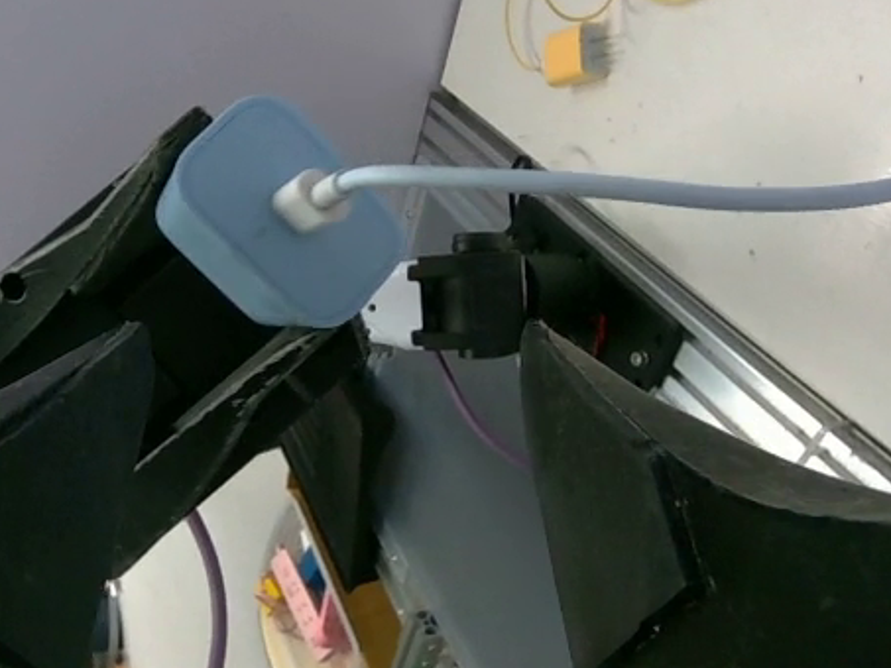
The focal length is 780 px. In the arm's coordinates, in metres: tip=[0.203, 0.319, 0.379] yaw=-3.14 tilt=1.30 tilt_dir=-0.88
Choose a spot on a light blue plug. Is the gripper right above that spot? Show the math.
Light blue plug: at (286, 278)
Spot straight below the gripper: (332, 341)
Error right in the picture ≈ 0.010 m (as if seen from straight overhead; perspective puts the point's pixel left of the landing spot)
Error up in the picture ≈ 0.013 m
Picture right, in the arm's axes = (cos(yaw), sin(yaw)) = (cos(-3.14), sin(-3.14)) = (-1.000, -0.002)
Picture up, in the arm's axes = (-sin(yaw), cos(yaw)) = (0.002, -1.000)
Move = error right · picture right + error up · picture up = 0.010 · (-1.000, -0.002) + 0.013 · (0.002, -1.000) = (-0.010, -0.013) m
Goal = tip + move = (0.203, 0.319) + (-0.010, -0.013) = (0.193, 0.306) m
Length of the move = √((-0.010)² + (-0.013)²) = 0.016 m
Lined up (within 0.02 m)? 0.016 < 0.02, so yes
